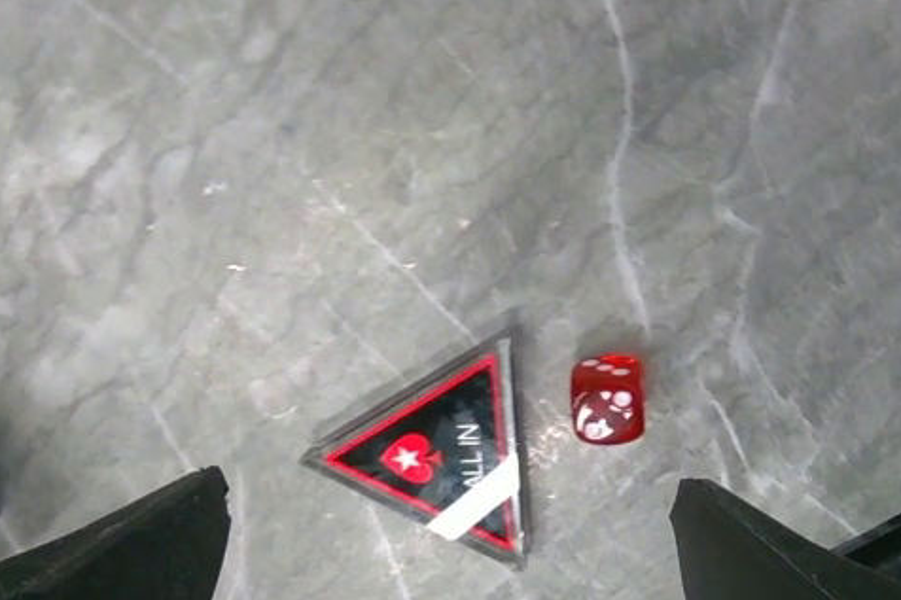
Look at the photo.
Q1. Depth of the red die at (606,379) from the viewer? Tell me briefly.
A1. From where the picture was taken, the red die at (606,379) is about 19.9 cm away.

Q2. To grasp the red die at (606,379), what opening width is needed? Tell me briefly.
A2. The width of the red die at (606,379) is 1.7 cm.

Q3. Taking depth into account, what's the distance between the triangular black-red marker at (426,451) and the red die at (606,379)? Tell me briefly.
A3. From the triangular black-red marker at (426,451) to the red die at (606,379) it is 5.4 cm.

